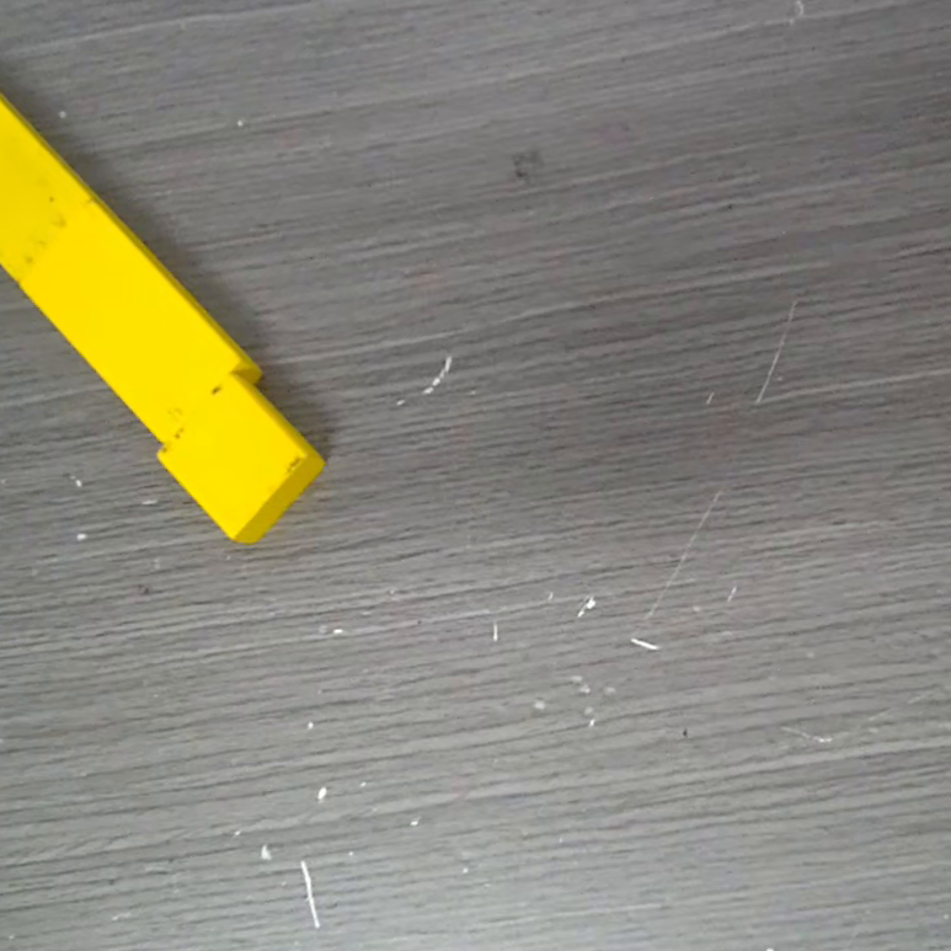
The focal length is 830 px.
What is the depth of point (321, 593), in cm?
22.8
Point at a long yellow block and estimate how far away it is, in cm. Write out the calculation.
Position in the image: (119, 306)
Edges: (60, 331), (151, 254)
Size in pixels = sqrt((151 - 60)^2 + (331 - 254)^2) = 119 px
True size ≈ 3.1 cm
Distance = focal length * true size / size in pixels = 830 * 3.1 / 119 = 21.6 cm
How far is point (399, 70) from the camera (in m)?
0.238
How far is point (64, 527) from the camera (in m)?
0.236
